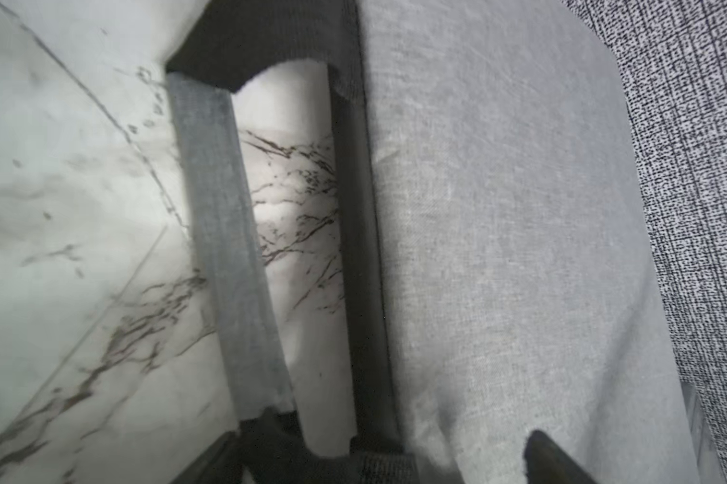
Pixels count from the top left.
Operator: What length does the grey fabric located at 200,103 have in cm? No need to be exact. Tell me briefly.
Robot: around 10 cm
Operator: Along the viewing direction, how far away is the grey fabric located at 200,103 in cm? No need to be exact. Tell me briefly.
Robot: Estimated at 10 cm.
